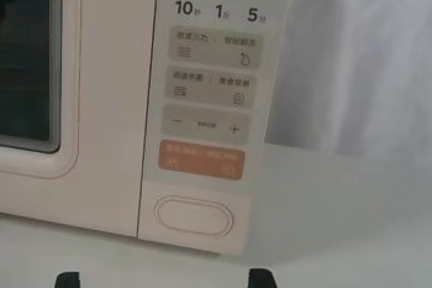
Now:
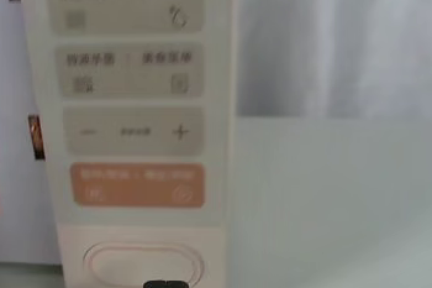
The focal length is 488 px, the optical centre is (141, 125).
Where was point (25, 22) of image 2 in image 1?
[153, 50]
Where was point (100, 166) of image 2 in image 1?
[180, 143]
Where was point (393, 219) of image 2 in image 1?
[370, 226]
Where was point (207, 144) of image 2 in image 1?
[249, 138]
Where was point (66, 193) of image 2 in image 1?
[153, 158]
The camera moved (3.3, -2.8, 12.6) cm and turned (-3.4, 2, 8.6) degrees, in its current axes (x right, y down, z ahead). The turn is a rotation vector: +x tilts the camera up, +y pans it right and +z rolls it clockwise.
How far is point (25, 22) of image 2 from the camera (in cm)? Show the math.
Match in image 1: (153, 50)
Lens distortion: small
Without the rotation = (153, 50) rotated by (3.4, -2, -8.6) degrees = (122, 20)
Parallax in x = 122 - 25 = 97 px
Pixels from centre = 122 - 141 = -19 px
Depth = (focal length × move right - pixels from centre × move ahead) / parallax = (488 × 3.3 - (-19) × 12.6) / 97 = (1610.4 - (-239.4)) / 97 = 1849.8 / 97 = 19.1 cm
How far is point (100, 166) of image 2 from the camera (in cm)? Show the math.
Match in image 1: (180, 143)
Lens distortion: small
Without the rotation = (180, 143) rotated by (3.4, -2, -8.6) degrees = (163, 109)
Parallax in x = 163 - 100 = 63 px
Pixels from centre = 163 - 141 = 22 px
Depth = (focal length × move right - pixels from centre × move ahead) / parallax = (488 × 3.3 - 22 × 12.6) / 63 = (1610.4 - 277.2) / 63 = 1333.2 / 63 = 21.2 cm
